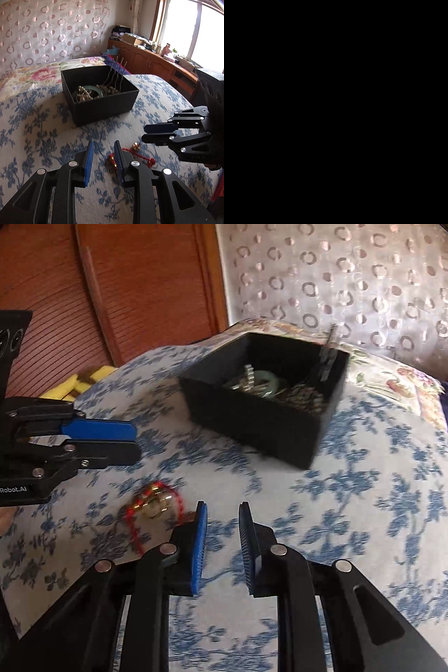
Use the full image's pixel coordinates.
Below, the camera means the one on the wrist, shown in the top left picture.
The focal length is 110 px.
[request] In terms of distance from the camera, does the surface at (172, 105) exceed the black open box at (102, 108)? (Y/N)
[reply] Y
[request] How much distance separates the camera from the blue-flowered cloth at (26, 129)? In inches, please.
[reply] 6.0 in
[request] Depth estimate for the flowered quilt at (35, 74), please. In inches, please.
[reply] 33.2 in
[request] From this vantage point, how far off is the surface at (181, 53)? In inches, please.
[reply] 49.6 in
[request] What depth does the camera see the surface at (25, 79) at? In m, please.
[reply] 0.756 m
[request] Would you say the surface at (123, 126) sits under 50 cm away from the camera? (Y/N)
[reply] Y
